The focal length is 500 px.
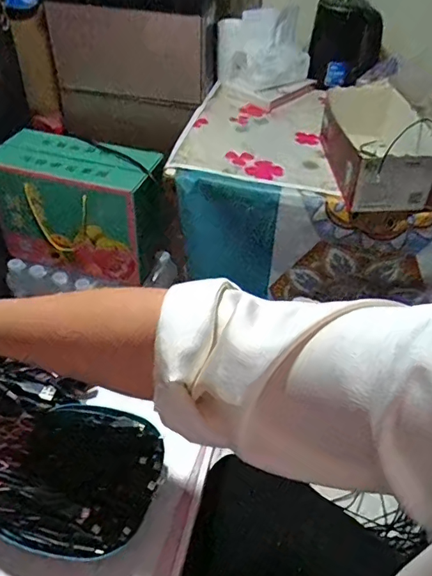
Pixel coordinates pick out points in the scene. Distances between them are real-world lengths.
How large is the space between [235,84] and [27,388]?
81.0 cm

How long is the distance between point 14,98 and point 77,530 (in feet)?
3.18

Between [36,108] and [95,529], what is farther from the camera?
[36,108]

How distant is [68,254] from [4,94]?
0.36m

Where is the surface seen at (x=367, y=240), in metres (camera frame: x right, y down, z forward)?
(0.256, -0.081, 0.836)

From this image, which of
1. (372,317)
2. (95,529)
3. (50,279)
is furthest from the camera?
(50,279)

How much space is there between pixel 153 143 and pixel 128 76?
156mm

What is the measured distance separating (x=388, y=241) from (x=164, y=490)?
0.57 metres

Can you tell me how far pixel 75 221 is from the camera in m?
1.00

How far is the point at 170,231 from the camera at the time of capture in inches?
42.65

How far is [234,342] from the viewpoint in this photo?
0.29 m

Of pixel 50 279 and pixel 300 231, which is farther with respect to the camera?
pixel 50 279

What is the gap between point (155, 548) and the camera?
1.361 ft

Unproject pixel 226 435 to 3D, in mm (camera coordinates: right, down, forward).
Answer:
(7, 94, 314)

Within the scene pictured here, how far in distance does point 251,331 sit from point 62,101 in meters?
0.99

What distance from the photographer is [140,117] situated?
1102 mm

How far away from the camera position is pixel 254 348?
28.7 centimetres

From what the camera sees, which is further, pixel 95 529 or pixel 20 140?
pixel 20 140

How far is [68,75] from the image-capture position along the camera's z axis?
1.07 metres

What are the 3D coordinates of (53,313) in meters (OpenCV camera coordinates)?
(-0.120, 0.019, 0.366)

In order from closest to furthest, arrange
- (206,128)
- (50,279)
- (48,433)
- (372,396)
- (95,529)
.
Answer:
(372,396), (95,529), (48,433), (206,128), (50,279)

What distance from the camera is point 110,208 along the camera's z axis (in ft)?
3.15

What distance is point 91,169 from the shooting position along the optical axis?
97.1 cm
